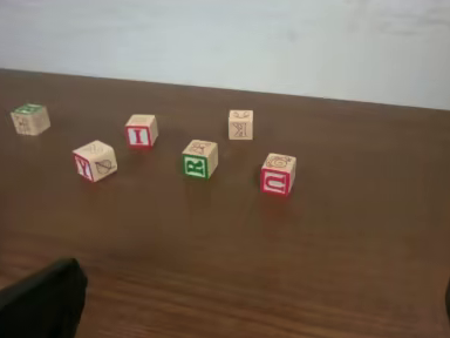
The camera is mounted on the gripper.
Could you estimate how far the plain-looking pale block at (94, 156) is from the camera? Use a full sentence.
Seen from the camera, the plain-looking pale block at (94, 156) lies at a depth of 39.9 centimeters.
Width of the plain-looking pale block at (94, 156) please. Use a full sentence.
Edge to edge, the plain-looking pale block at (94, 156) spans 4.2 centimeters.
